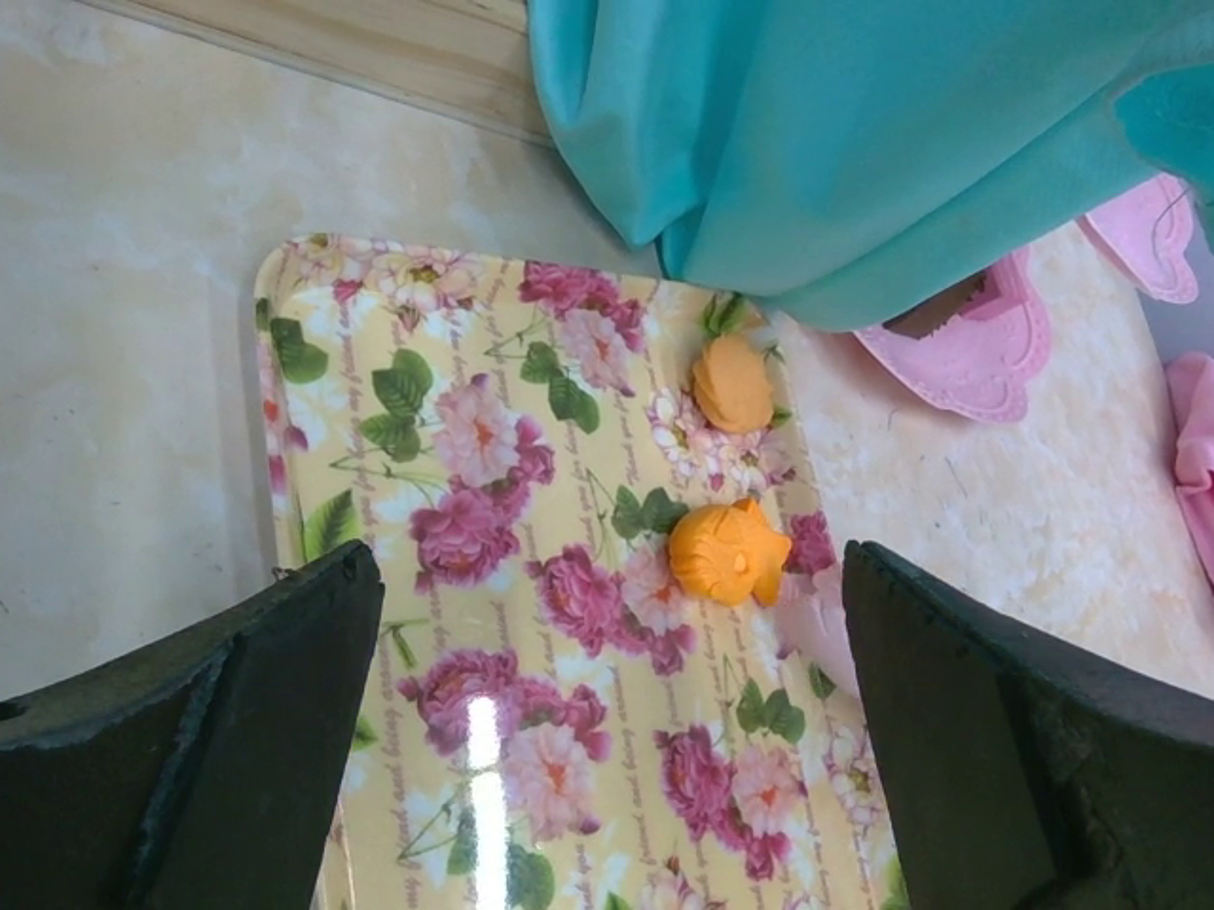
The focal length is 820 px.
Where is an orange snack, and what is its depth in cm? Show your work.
Location: (727, 548)
Edge pixels: (714, 600), (741, 501)
Apparent size = √((741 - 714)² + (600 - 501)²) = 103 px
Actual size ≈ 3.8 cm
Distance from the camera = focal length · actual size / apparent size = 820 · 3.8 / 103 = 30.3 cm
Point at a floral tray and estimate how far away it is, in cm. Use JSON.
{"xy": [609, 759], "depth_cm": 25.3}
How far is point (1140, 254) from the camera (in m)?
0.36
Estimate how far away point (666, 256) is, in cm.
33.3
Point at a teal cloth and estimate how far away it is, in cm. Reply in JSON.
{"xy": [839, 143], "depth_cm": 22.4}
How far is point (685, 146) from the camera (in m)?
0.30
